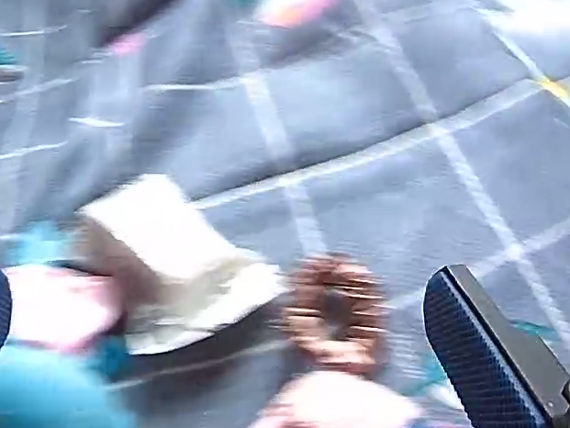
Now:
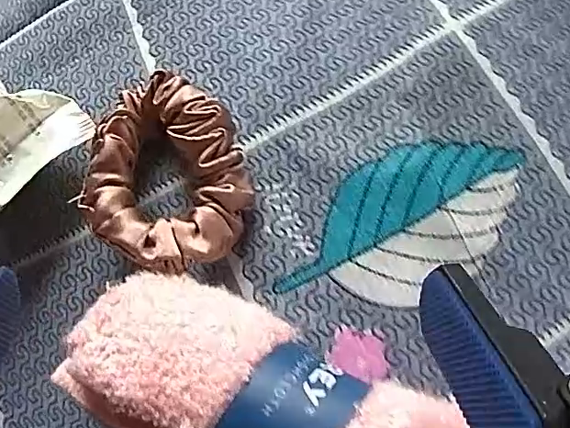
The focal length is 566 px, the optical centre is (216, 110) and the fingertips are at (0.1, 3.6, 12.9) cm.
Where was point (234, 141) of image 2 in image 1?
[380, 303]
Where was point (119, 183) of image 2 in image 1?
[313, 314]
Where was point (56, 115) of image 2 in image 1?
[255, 266]
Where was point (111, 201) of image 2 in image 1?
[311, 324]
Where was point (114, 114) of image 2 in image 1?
[309, 272]
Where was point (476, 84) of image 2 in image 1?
[526, 288]
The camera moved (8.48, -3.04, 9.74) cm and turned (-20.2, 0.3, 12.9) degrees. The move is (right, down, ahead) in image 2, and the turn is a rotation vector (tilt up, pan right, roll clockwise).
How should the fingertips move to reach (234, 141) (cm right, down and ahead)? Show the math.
Same point in image 1: (380, 303)
Lens distortion: too large to triangulate
Depth ≈ 19.5 cm
Right of the camera = (x − centre x) × depth / focal length = (234 − 216) × 19.5 / 566 = 0.6 cm
Down from the camera = (y − centre y) × depth / focal length = (141 − 110) × 19.5 / 566 = 1.1 cm
From the fingertips = (right, down, depth) − fingertips = (0.6, 1.1, 19.5) − (0.1, 3.6, 12.9) = (0.5, -2.5, 6.6) cm
Between the fingers? no
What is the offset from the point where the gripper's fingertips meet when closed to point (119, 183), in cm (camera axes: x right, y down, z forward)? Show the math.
Same point in image 1: (313, 314)
Lens distortion: large, but it has little effect on this depth
Corrected for the turn = (313, 314) rotated by (20.2, -0.3, -12.9) degrees = (324, 83)
Shift in x = 324 − 119 = 205 px
Pixels from centre = 324 − 216 = 108 px
Depth = (focal length × move right − pixels from centre × move ahead) / shift = (566 × 8.48 − 108 × 9.74) / 205 = (4799.68 − 1051.92) / 205 = 3747.76 / 205 = 18.3 cm
Right of the camera = (x − centre x) × depth / focal length = (119 − 216) × 18.3 / 566 = -3.1 cm
Down from the camera = (y − centre y) × depth / focal length = (183 − 110) × 18.3 / 566 = 2.4 cm
From the fingertips = (right, down, depth) − fingertips = (-3.1, 2.4, 18.3) − (0.1, 3.6, 12.9) = (-3.2, -1.2, 5.4) cm
Between the fingers? no
